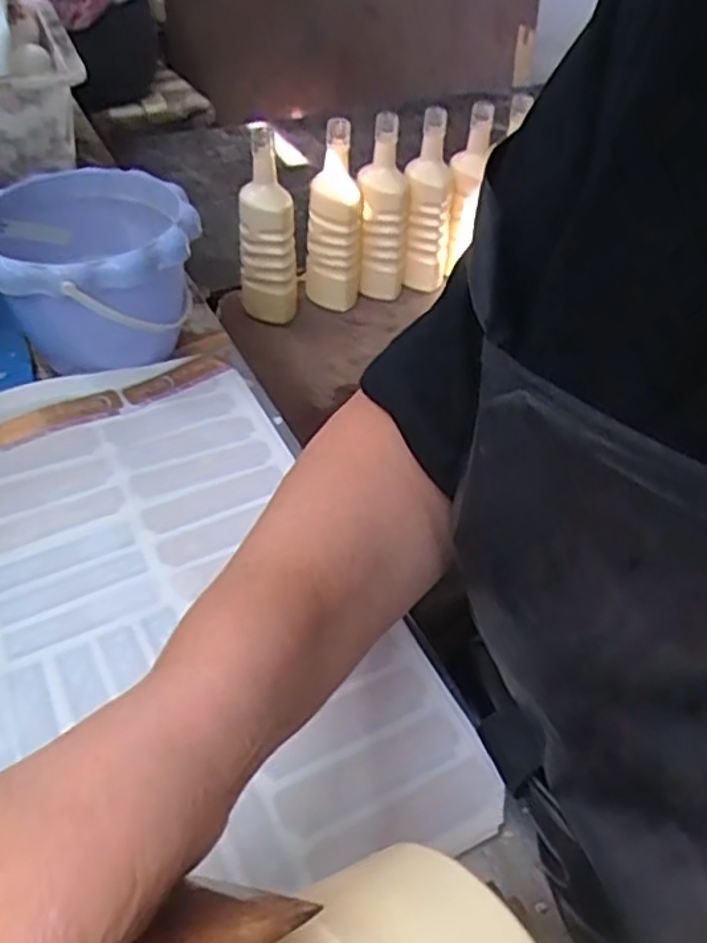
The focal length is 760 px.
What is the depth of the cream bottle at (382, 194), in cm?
115.3
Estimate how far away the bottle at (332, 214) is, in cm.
113.0
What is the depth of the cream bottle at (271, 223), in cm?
108.2
